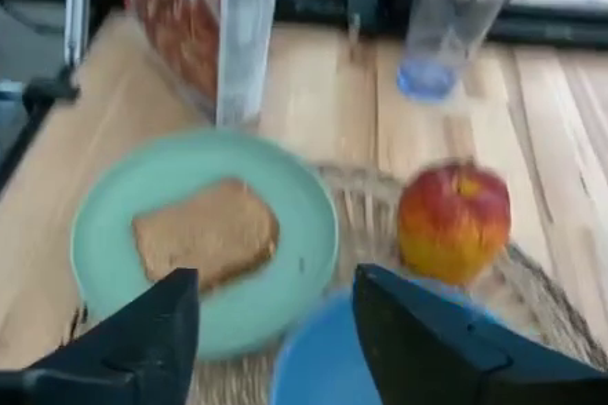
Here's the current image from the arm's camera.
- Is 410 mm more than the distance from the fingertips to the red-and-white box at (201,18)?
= Yes
